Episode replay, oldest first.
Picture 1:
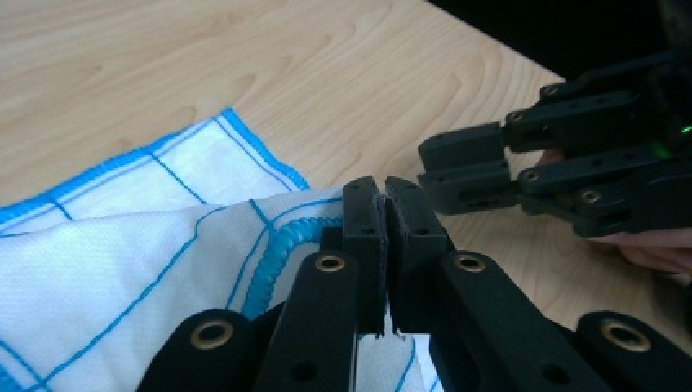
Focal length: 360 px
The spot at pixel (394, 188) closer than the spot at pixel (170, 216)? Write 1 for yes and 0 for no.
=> 1
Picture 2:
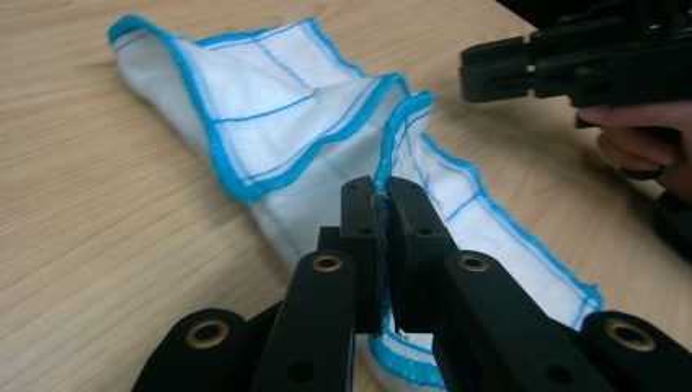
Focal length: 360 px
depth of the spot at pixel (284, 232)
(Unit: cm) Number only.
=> 15.2
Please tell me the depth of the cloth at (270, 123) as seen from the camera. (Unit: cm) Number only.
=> 17.6
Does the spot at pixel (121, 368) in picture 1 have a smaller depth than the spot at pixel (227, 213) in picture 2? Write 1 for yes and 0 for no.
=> 1
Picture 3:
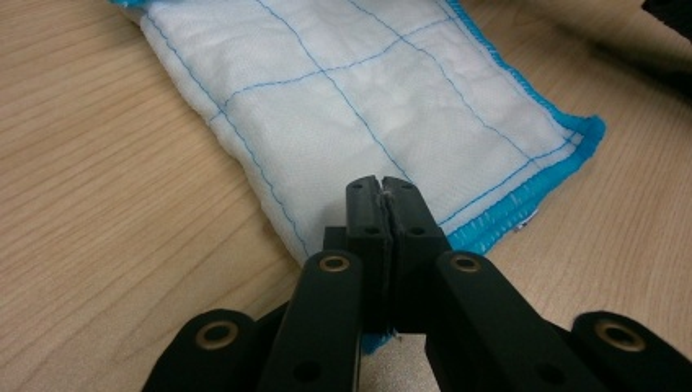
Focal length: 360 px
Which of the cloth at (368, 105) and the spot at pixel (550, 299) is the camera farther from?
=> cloth at (368, 105)
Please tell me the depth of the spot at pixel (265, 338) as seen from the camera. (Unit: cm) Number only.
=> 6.3
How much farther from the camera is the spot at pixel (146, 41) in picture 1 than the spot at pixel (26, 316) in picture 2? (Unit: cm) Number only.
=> 11.7
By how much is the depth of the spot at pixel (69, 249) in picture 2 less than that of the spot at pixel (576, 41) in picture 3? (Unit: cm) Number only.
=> 6.7
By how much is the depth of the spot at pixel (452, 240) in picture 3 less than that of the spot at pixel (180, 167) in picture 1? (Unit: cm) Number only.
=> 8.1
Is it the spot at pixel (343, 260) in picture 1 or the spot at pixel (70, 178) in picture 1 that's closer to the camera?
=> spot at pixel (343, 260) in picture 1
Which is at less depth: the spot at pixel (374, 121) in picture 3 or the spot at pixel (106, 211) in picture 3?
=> spot at pixel (106, 211) in picture 3
